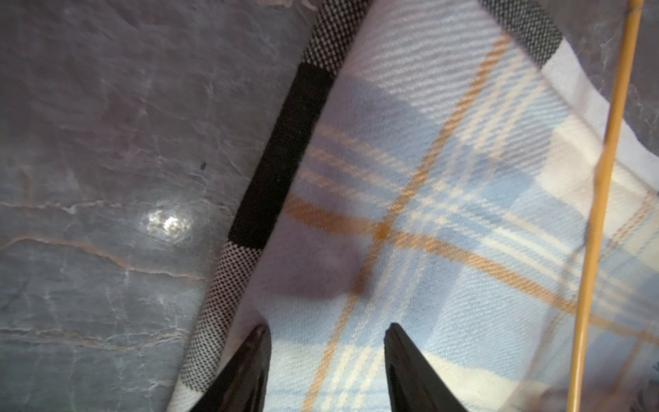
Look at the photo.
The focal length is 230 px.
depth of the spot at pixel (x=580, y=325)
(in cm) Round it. 15 cm
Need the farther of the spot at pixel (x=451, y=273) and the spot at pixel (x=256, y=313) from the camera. the spot at pixel (x=451, y=273)
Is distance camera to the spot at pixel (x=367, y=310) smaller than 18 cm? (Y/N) Y
